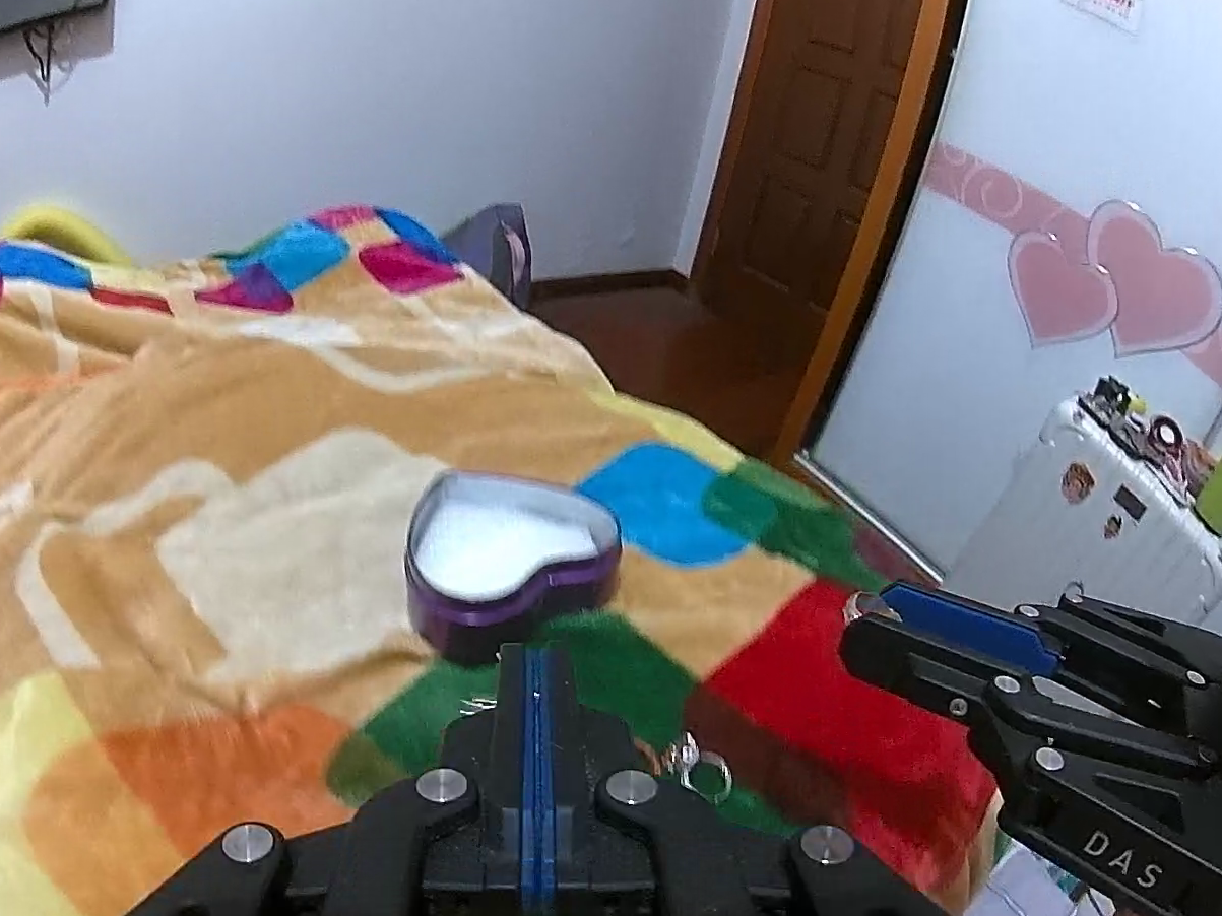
In the real world, how wide is the heart-shaped box at column 513, row 552?
(a) 7.8 inches
(b) 16.1 inches
(c) 3.7 inches
(d) 1.8 inches
Answer: (c)
Camera distance of the heart-shaped box at column 513, row 552?
(a) 20.0 inches
(b) 11.2 inches
Answer: (b)
